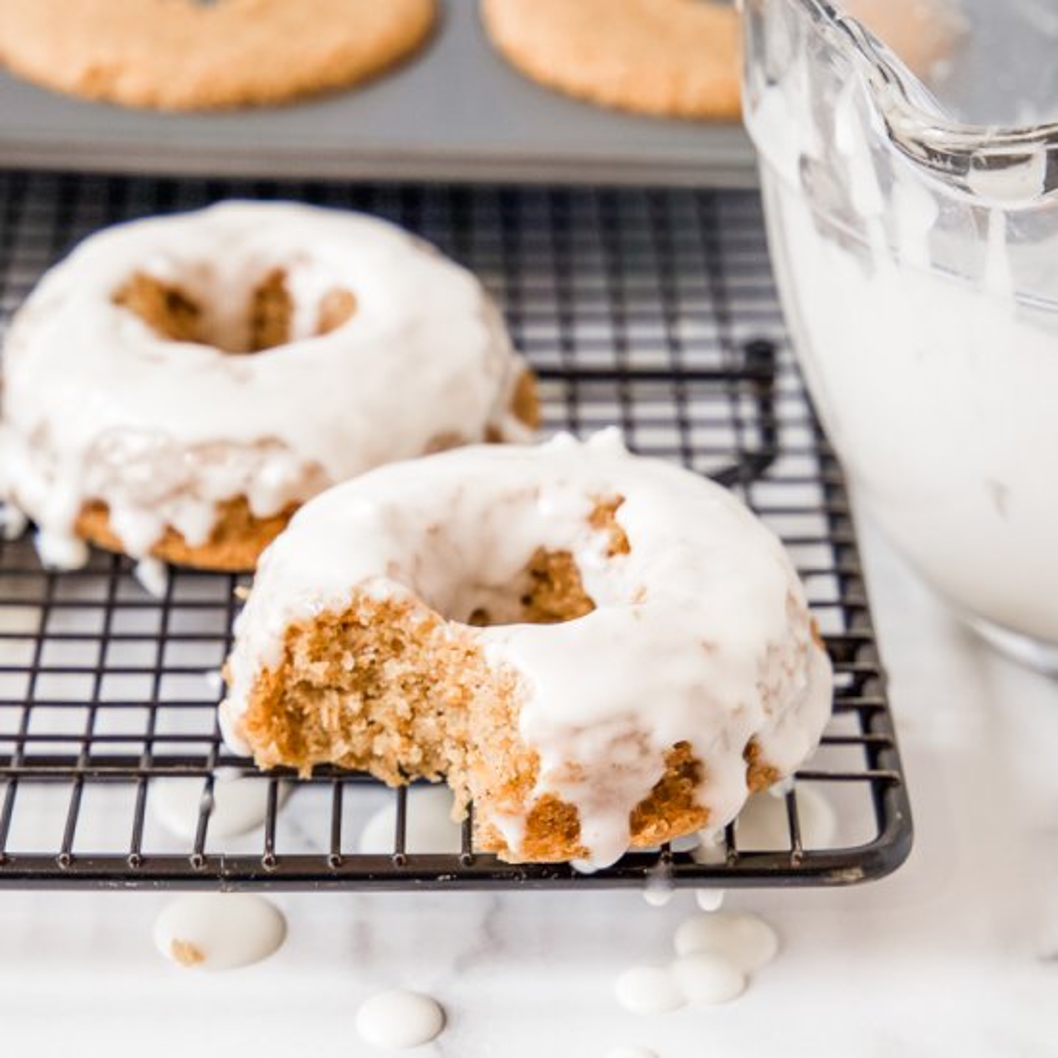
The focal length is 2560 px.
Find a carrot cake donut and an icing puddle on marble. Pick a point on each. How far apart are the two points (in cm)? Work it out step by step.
Carrot cake donut: pixel (533, 645), depth ≈ 32.3 cm
Icing puddle on marble: pixel (701, 964), depth ≈ 33.5 cm
Offset in the image plane ≈ 4.8 cm
Depth offset = 33.5 − 32.3 = 1.2 cm
Total distance = √(offset in the image plane² + depth offset²) = √(4.8² + 1.2²) = 4.9 cm
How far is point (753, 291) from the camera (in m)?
0.481
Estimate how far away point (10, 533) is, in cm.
39.7
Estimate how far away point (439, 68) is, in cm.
47.9
